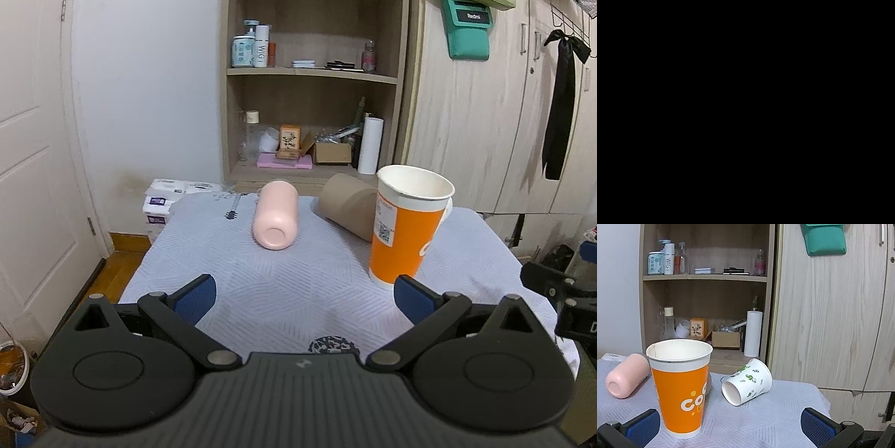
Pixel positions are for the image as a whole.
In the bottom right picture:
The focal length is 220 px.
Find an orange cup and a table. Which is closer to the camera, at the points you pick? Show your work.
Orange cup: pixel (681, 389), depth ~ 27.8 cm
Table: pixel (756, 436), depth ~ 33.1 cm
Comparison: 27.8 < 33.1
Answer: orange cup
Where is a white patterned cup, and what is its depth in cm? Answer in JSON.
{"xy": [747, 382], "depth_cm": 39.5}
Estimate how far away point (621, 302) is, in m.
1.15
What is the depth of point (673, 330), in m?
0.98
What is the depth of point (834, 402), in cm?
76.9
